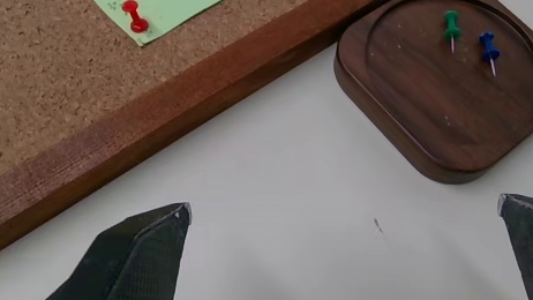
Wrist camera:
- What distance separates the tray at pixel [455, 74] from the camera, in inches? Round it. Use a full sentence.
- The range from the camera to the tray at pixel [455, 74] is 8 inches.
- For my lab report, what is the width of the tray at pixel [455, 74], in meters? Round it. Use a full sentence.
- To grasp the tray at pixel [455, 74], the gripper must open about 0.09 meters.
